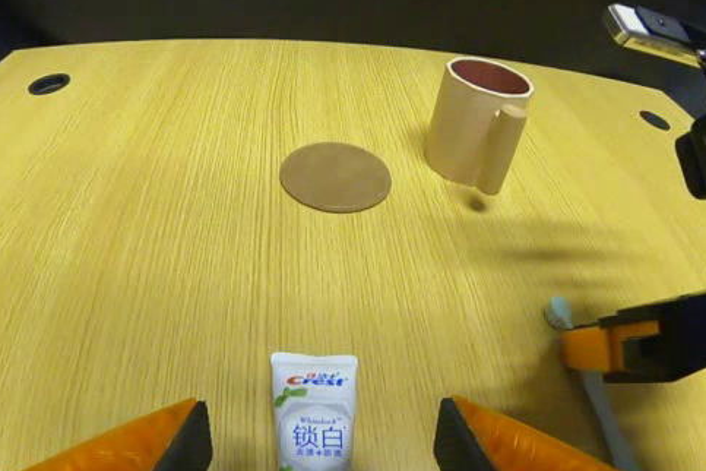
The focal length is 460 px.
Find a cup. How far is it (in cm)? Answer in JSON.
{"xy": [477, 122], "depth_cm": 31.9}
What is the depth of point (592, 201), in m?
0.362
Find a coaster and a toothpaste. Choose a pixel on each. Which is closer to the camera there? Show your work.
Coaster: pixel (333, 176), depth ≈ 34.6 cm
Toothpaste: pixel (314, 381), depth ≈ 20.6 cm
Depths: 20.6 < 34.6
Closer to the camera: toothpaste
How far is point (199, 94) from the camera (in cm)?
42.6
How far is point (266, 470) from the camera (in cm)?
18.8
